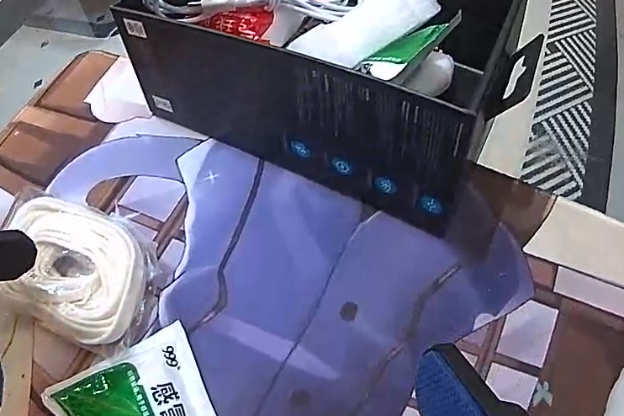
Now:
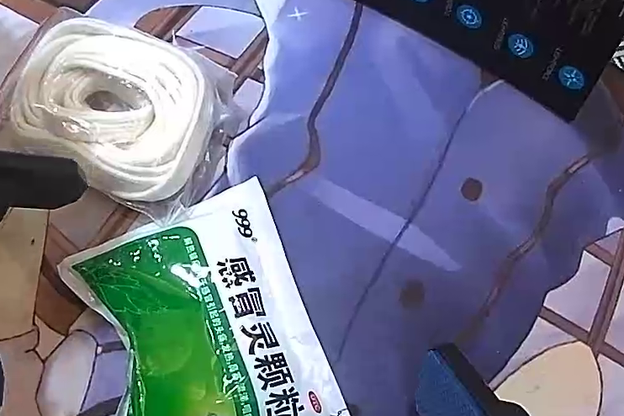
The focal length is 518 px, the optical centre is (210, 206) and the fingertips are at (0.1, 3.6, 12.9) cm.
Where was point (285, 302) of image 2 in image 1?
[202, 412]
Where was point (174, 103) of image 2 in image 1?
[114, 269]
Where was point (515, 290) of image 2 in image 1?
[384, 389]
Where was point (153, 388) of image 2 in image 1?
out of view
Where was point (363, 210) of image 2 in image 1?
[260, 338]
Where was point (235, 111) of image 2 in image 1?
[162, 268]
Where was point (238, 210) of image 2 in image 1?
[166, 347]
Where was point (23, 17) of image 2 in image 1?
[0, 189]
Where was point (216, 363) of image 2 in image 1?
out of view
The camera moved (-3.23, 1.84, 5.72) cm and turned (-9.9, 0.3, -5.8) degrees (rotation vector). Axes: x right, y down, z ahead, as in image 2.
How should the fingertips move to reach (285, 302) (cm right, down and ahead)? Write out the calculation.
In image 1: (202, 412)
Lens distortion: small
Without the rotation = (202, 412) rotated by (9.9, -0.3, 5.8) degrees = (184, 312)
Shift in x = 184 - 285 = -101 px
Pixels from centre = 184 - 210 = -26 px
Depth = (focal length * move right - pixels from centre * move ahead) / shift = (518 * (-3.23) - (-26) * 5.72) / (-101) = (-1673.14 - (-148.72)) / (-101) = -1524.42 / (-101) = 15.1 cm
Right of the camera = (x - centre x) * depth / focal length = (285 - 210) * 15.1 / 518 = 2.2 cm
Down from the camera = (y - centre y) * depth / focal length = (302 - 206) * 15.1 / 518 = 2.8 cm
From the fingertips = (right, down, depth) - fingertips = (2.2, 2.8, 15.1) - (0.1, 3.6, 12.9) = (2.1, -0.8, 2.2) cm
Between the fingers? no
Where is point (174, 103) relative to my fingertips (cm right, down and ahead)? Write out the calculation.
In image 1: (114, 269)
Lens distortion: small
Without the rotation = (114, 269) rotated by (9.9, -0.3, 5.8) degrees = (110, 169)
Shift in y = 169 - 103 = 66 px
Pixels from centre = 169 - 206 = -37 px
Depth = (focal length * move down - pixels from centre * move ahead) / shift = (518 * 1.84 - (-37) * 5.72) / 66 = (953.12 - (-211.64)) / 66 = 1164.76 / 66 = 17.6 cm
Right of the camera = (x - centre x) * depth / focal length = (174 - 210) * 17.6 / 518 = -1.2 cm
Down from the camera = (y - centre y) * depth / focal length = (103 - 206) * 17.6 / 518 = -3.5 cm
From the fingertips = (right, down, depth) - fingertips = (-1.2, -3.5, 17.6) - (0.1, 3.6, 12.9) = (-1.3, -7.1, 4.7) cm
Between the fingers? no
